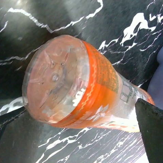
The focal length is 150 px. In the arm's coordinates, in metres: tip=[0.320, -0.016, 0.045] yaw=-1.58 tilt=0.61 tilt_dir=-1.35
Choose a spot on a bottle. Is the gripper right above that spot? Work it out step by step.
Bottle: pixel (63, 81)
Going straight down, the gripper lands at: (90, 101)
Gap right in the picture ≈ -0.028 m
Gap up in the picture ≈ 0.052 m
Picture right, in the arm's axes = (cos(yaw), sin(yaw)) = (cos(-1.58), sin(-1.58)) = (-0.009, -1.000)
Picture up, in the arm's axes = (-sin(yaw), cos(yaw)) = (1.000, -0.009)
Move = gap right × picture right + gap up × picture up = -0.028 × (-0.009, -1.000) + 0.052 × (1.000, -0.009) = (0.052, 0.028) m
Target = tip + move = (0.320, -0.016) + (0.052, 0.028) = (0.372, 0.012) m
Distance to move = √(0.052² + 0.028²) = 0.059 m
Lined up (within 0.02 m)? 0.059 ≥ 0.02, so no
